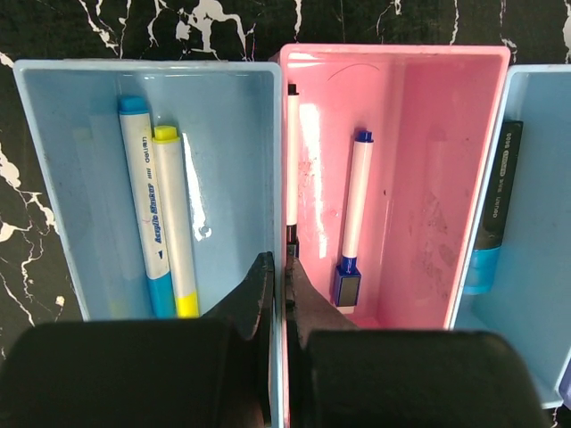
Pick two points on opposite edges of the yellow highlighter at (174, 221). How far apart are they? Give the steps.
Real span ≈ 1.3 cm
Edges: (164, 223), (189, 220)
Span in the image = √((189 − 164)² + (223 − 220)²) = 25 px
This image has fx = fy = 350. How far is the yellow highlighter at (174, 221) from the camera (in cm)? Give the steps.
Distance from the camera = focal length × real span ÷ span in the image = 350 × 1.3 ÷ 25 = 18.2 cm
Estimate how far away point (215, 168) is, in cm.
17.9
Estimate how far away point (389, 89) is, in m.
0.17
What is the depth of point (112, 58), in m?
0.16
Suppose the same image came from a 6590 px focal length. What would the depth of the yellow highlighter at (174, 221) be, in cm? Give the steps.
Distance from the camera = focal length × real span ÷ span in the image = 6590 × 1.3 ÷ 25 = 342.7 cm
